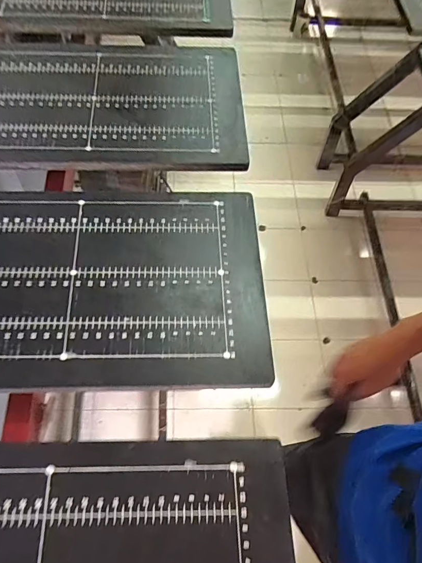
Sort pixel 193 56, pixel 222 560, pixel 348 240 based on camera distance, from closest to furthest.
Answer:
pixel 222 560 < pixel 193 56 < pixel 348 240

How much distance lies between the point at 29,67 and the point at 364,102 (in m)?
1.706

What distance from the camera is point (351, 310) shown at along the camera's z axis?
182.5 cm

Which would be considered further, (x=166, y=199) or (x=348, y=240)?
(x=348, y=240)

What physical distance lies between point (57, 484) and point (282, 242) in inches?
69.36

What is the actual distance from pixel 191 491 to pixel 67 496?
0.165 meters

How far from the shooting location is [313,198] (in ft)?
7.587

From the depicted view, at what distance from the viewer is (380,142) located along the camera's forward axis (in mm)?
1896

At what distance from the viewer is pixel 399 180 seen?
244.3 cm

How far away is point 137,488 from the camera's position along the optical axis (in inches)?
17.49

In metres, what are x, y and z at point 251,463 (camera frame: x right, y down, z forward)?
(0.056, 0.254, 0.476)

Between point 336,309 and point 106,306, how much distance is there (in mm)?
1404

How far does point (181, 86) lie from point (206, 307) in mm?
622

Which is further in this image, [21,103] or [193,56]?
[193,56]

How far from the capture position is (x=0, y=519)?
0.405 meters

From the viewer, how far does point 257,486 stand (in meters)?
0.456

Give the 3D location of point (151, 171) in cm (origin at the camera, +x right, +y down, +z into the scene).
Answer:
(-12.7, -19.9, 88.0)

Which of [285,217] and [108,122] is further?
[285,217]

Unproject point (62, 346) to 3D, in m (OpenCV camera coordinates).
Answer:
(-0.232, 0.109, 0.575)

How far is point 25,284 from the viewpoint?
0.648 m

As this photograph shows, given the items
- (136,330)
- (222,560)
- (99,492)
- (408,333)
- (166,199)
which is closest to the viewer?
(222,560)

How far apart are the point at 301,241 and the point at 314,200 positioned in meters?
0.325

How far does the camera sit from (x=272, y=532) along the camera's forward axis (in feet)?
1.368
